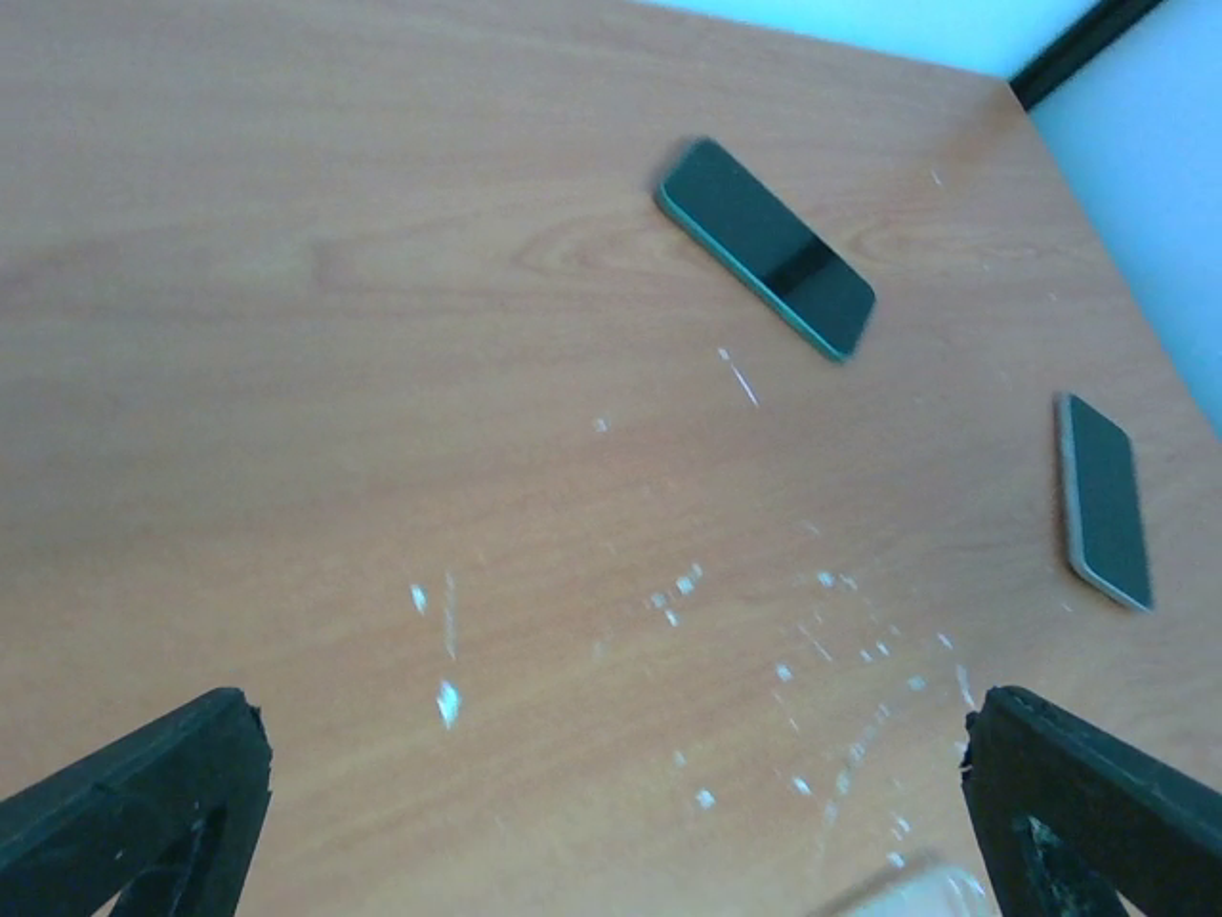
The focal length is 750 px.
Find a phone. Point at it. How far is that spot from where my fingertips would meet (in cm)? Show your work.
Where the fingertips would meet: at (615, 734), depth ≈ 9.5 cm
Phone: at (711, 195), depth ≈ 42.5 cm
Forward = object depth - fingertip depth = 42.5 - 9.5 = 33.0 cm
Right of the fingertips ≈ 5.9 cm
Down from the fingertips ≈ -18.6 cm
Straight-line distance = sqrt(forward^2 + right^2 + down^2) = sqrt(33.0^2 + 5.9^2 + (-18.6)^2) = 38.3 cm
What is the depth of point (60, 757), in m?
0.21
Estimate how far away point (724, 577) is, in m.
0.34
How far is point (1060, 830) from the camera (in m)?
0.08
